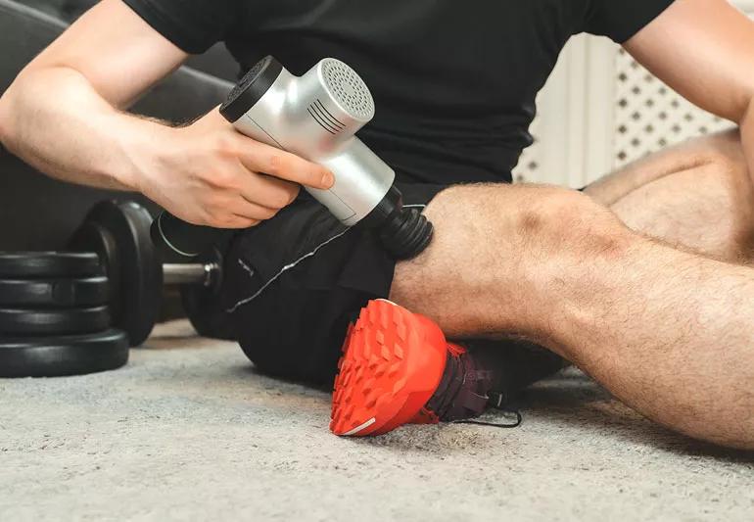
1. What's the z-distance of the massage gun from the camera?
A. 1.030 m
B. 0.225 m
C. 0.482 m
A
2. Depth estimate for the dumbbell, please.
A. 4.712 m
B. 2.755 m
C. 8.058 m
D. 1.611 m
D
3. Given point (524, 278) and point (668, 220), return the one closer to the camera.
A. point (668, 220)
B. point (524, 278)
B
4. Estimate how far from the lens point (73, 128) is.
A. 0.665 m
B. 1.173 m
B
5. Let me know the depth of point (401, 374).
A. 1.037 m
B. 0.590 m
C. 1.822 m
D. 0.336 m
A
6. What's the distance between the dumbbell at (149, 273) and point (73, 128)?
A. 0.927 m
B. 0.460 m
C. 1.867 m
B
